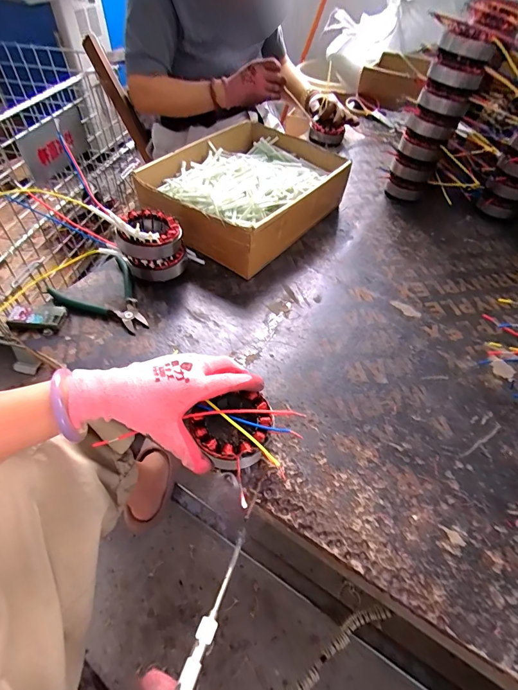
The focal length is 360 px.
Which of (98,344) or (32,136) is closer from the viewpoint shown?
(98,344)

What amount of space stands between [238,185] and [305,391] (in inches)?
13.38

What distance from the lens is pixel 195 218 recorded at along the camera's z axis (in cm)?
49.7

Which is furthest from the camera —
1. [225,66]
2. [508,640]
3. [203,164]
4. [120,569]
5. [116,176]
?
[116,176]

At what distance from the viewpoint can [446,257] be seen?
2.048 ft

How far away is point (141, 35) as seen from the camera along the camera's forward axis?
774 millimetres

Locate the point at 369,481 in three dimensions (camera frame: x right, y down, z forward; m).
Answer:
(0.115, 0.142, 0.375)

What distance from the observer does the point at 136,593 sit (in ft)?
2.582

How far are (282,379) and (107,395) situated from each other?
21.0 cm

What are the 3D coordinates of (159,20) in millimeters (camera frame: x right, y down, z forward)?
(-217, -705, 781)

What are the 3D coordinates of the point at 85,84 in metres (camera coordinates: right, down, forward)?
(-0.488, -0.731, 1.008)

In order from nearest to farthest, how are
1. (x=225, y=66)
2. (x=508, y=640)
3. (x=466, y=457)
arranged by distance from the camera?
(x=508, y=640), (x=466, y=457), (x=225, y=66)

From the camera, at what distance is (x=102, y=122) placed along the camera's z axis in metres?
1.140

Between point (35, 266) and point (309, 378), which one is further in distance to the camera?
point (35, 266)

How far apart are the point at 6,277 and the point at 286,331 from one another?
0.787m

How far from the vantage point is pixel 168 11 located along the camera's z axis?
0.775 metres

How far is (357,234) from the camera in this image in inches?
25.88

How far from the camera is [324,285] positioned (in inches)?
22.30

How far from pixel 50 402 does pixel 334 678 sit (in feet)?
2.434

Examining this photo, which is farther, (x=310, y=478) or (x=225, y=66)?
(x=225, y=66)

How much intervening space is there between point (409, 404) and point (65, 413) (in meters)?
0.371

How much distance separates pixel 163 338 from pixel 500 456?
1.384 ft

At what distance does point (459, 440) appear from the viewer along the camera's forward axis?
16.08 inches
